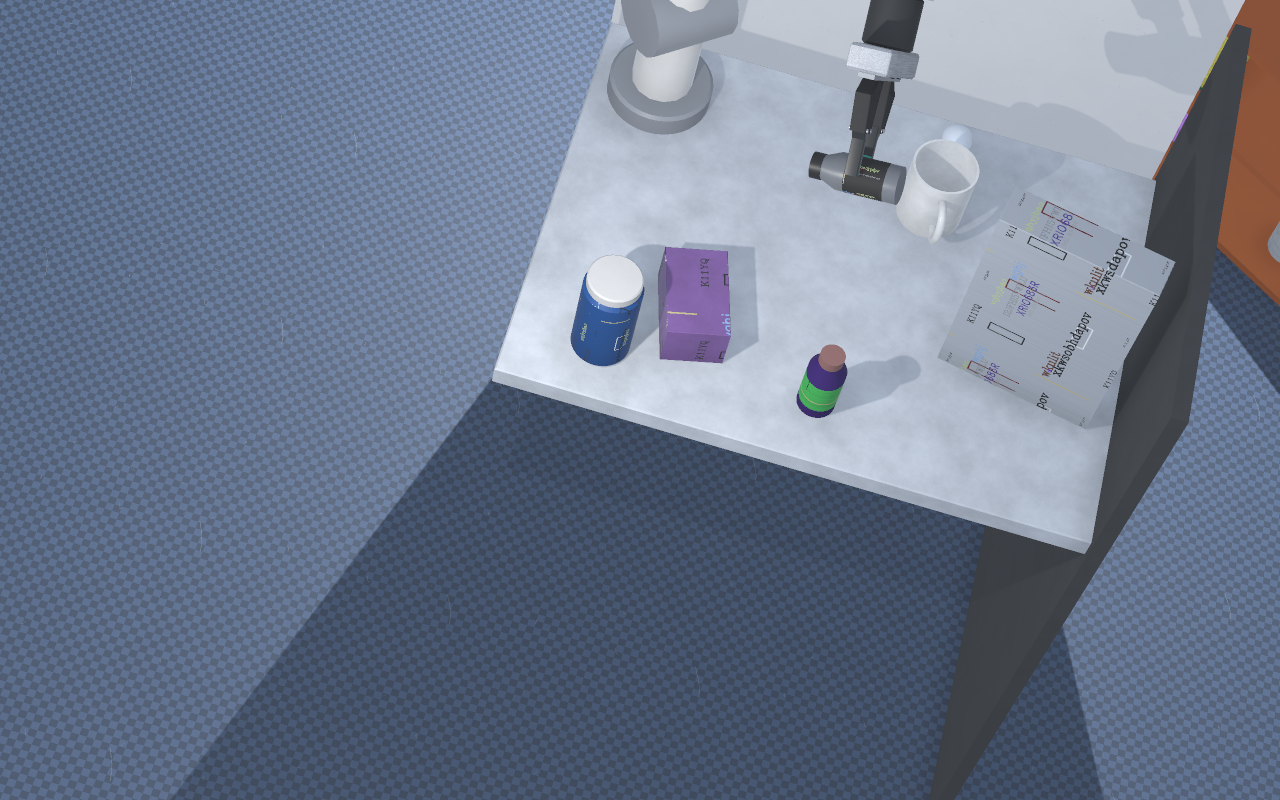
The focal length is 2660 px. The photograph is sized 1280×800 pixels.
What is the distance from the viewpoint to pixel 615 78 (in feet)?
10.995

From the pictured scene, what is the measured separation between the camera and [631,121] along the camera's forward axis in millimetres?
3349

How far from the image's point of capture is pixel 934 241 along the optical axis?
3.280 m

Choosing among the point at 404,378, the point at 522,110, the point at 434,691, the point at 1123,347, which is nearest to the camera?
the point at 1123,347

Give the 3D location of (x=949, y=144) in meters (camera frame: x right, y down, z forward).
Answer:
(0.384, -0.317, 3.301)

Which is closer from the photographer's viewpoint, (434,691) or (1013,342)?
(1013,342)

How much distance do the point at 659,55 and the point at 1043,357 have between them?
599 millimetres

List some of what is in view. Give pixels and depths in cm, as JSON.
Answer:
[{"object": "box", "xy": [694, 305], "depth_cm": 315.6}]

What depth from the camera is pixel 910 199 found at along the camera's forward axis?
10.825ft

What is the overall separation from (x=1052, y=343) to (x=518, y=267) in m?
1.314

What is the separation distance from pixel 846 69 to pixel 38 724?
144.1cm

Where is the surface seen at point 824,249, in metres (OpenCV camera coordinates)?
(0.229, -0.187, 3.303)

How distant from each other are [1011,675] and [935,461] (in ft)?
1.360

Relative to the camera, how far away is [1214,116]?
314.7 cm

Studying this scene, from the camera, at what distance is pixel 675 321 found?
314.0 cm

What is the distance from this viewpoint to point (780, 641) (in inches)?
155.76

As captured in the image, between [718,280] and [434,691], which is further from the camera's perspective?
[434,691]

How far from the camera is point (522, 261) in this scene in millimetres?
4245
